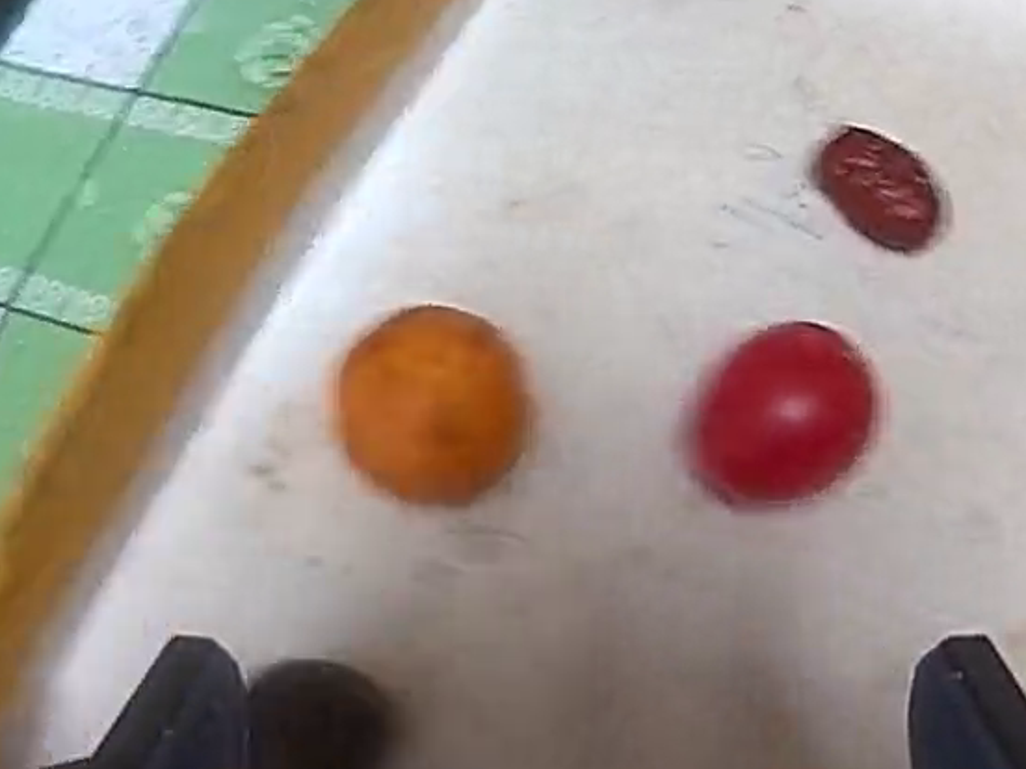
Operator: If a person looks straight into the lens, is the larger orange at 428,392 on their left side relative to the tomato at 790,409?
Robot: no
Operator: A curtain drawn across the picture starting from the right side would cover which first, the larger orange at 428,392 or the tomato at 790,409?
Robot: the tomato
